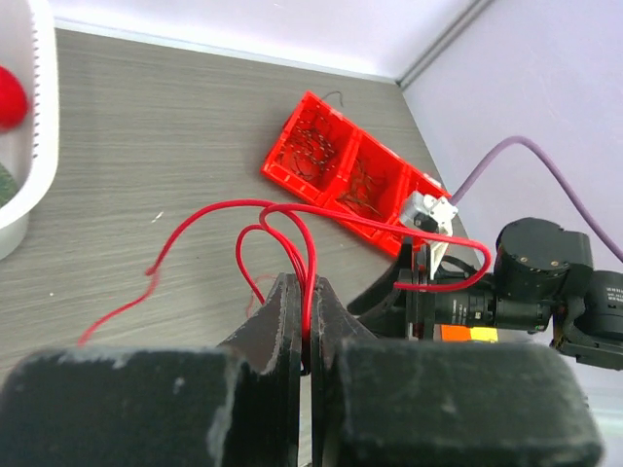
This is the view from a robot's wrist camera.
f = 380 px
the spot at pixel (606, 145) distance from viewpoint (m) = 0.70
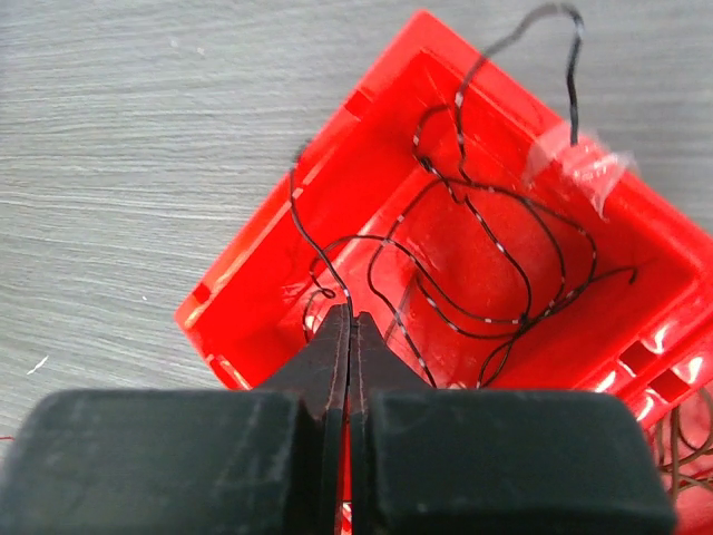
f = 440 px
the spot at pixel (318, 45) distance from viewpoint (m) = 0.23
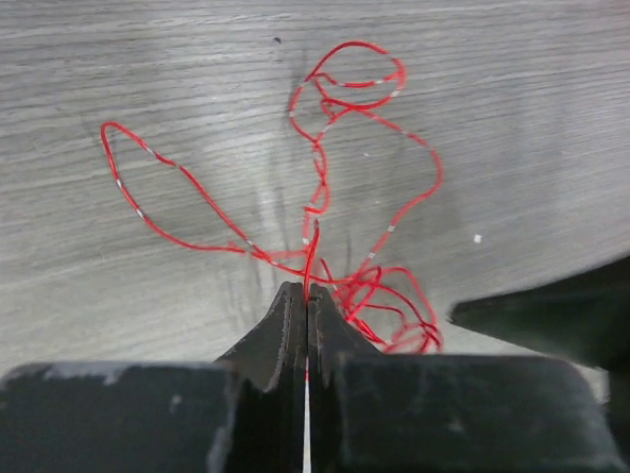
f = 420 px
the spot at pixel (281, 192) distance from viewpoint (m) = 0.20
